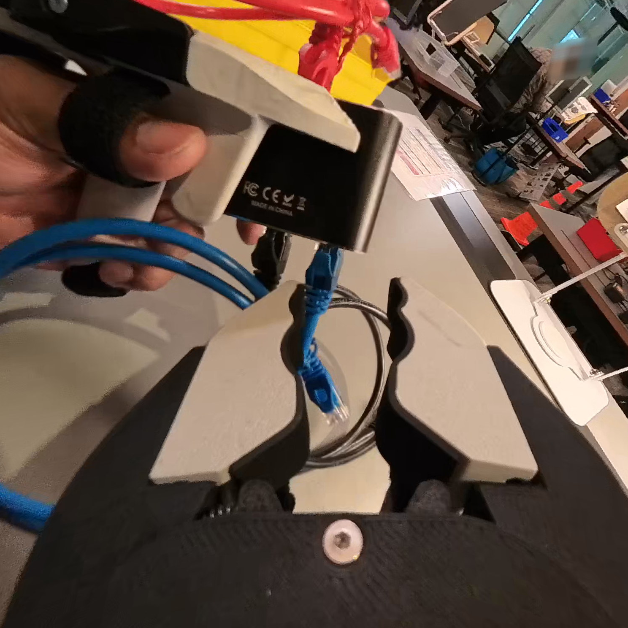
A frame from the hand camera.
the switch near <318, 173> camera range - 12.4 centimetres
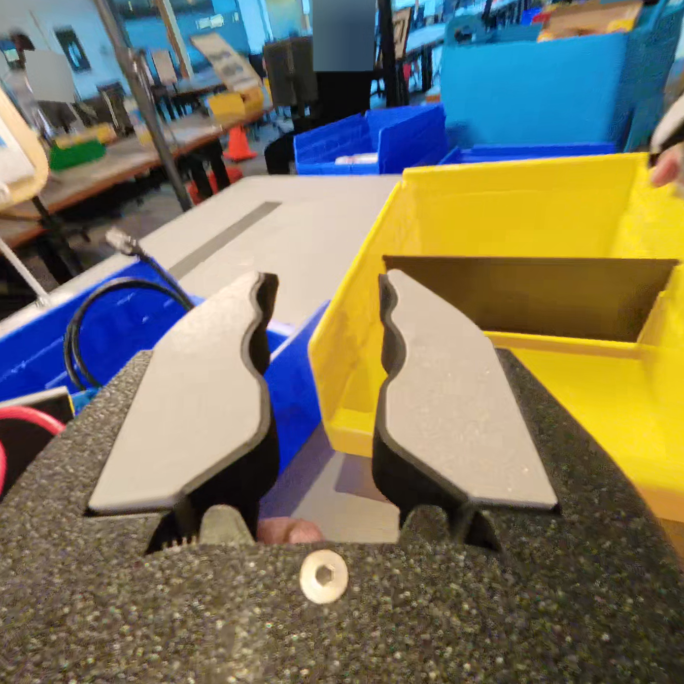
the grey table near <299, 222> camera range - 60.8 centimetres
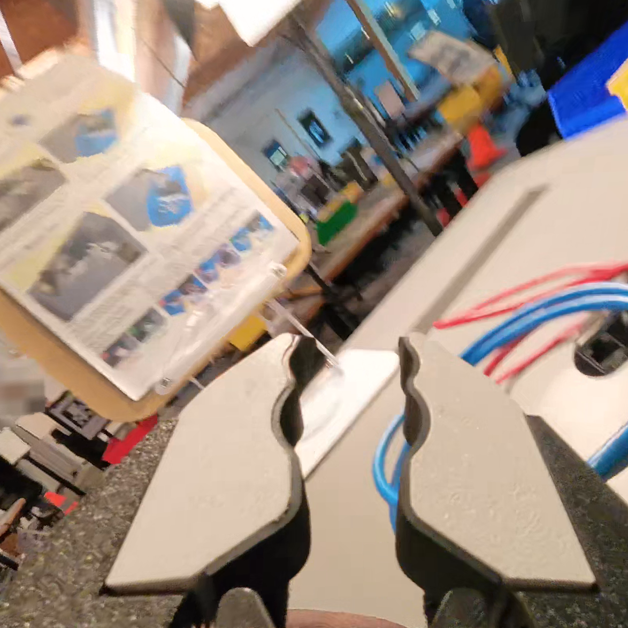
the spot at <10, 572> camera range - 472.6 centimetres
